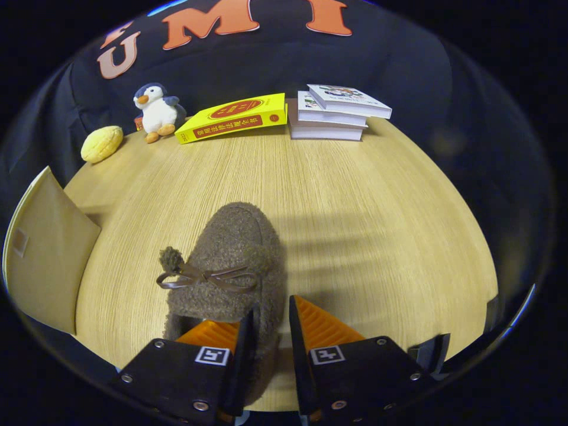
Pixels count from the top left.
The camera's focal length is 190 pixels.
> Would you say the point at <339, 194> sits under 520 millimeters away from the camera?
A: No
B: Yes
B
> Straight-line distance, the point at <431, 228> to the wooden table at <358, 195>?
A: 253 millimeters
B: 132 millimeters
B
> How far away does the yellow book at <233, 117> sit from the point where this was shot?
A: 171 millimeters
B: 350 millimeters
B
